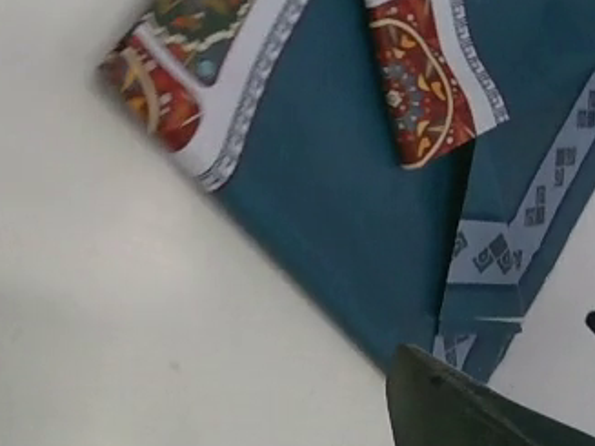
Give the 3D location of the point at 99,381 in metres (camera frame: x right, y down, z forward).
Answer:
(-0.096, 0.077, 0.332)

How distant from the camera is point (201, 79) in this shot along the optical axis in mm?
338

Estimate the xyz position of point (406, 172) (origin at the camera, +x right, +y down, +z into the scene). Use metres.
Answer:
(0.067, -0.031, 0.464)

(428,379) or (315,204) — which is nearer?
(428,379)

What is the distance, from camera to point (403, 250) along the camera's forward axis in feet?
1.539

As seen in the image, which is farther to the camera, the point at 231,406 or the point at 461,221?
the point at 461,221

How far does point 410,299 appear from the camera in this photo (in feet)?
1.571

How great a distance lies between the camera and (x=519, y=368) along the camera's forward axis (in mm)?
580

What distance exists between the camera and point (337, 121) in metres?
0.421

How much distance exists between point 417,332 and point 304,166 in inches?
6.00

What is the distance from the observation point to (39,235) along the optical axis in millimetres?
306

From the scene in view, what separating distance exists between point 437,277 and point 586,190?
0.197 metres

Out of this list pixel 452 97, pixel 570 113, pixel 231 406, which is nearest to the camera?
pixel 231 406

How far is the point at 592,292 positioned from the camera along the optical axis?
2.114 ft

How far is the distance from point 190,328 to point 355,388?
13.8 centimetres

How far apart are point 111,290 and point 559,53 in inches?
15.78

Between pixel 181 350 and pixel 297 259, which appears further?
pixel 297 259

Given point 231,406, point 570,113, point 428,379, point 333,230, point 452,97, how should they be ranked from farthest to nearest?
point 570,113 → point 452,97 → point 333,230 → point 231,406 → point 428,379

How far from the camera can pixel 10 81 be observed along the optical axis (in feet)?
0.959

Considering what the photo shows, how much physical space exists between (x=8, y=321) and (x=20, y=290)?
0.015m

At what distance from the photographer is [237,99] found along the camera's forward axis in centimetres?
35.9

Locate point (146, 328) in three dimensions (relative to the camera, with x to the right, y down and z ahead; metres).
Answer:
(-0.076, 0.053, 0.347)

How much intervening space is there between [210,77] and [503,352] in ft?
1.108
